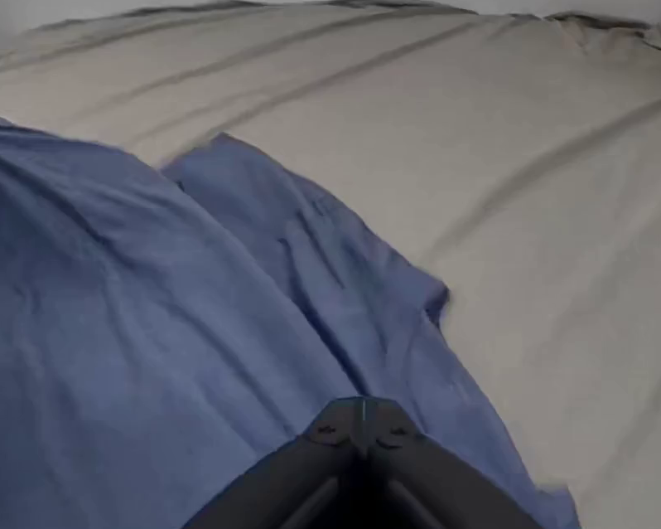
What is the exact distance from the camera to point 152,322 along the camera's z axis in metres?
0.376

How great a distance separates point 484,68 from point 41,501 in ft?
2.749

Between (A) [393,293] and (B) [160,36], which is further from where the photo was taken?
(B) [160,36]

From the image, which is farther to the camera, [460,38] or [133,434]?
[460,38]

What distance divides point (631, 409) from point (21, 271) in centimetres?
55.7

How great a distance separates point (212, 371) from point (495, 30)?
92.7 cm

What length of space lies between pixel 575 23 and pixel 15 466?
130.2cm

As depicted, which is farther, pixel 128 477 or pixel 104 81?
pixel 104 81

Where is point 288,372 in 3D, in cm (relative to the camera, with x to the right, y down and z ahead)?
(-3.0, 7.8, 33.5)

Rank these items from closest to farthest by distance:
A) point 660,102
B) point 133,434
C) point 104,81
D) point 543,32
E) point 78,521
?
point 78,521 → point 133,434 → point 660,102 → point 104,81 → point 543,32

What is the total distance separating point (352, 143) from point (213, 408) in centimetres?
37.8

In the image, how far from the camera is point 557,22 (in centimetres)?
95.4

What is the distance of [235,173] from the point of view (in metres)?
0.513

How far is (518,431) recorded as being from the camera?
31.3 cm

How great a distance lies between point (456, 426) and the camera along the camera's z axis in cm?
31.4

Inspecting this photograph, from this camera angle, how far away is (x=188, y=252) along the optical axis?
1.353ft

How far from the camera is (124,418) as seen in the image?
0.320 meters

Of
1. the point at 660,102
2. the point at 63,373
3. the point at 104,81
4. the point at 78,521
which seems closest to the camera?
the point at 78,521

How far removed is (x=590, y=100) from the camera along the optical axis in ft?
2.131

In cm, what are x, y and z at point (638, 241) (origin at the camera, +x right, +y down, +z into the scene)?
(32.4, -1.7, 42.8)

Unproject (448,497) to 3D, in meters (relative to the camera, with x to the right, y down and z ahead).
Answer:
(0.019, 0.040, 0.073)

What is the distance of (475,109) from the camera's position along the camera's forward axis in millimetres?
634

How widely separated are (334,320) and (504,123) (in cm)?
40.3
